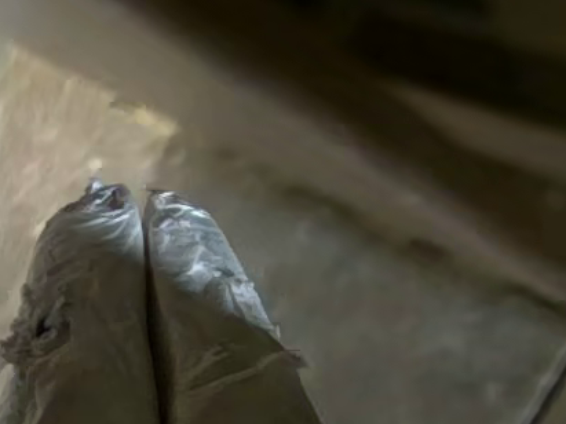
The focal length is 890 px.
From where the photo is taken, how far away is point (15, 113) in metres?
0.552

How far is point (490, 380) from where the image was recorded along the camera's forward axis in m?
0.311

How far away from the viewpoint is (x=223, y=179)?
41.0 centimetres

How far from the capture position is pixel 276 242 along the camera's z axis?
377 mm

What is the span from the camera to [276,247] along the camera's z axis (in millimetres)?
377

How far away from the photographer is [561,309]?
0.997 feet

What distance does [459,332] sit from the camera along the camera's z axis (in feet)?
1.053

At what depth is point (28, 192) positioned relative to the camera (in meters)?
0.521
